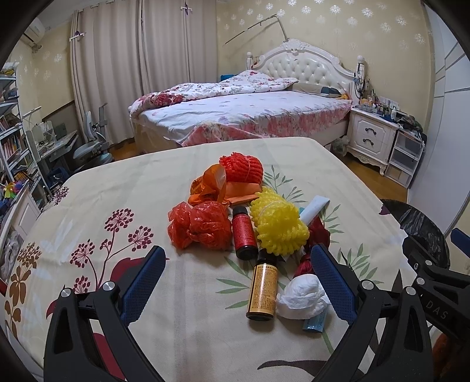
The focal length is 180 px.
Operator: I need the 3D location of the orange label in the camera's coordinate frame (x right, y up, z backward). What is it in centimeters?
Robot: 2.3, -7.7, -14.4
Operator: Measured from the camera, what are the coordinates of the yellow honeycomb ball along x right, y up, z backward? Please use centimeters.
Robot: 4.3, -3.4, -16.5
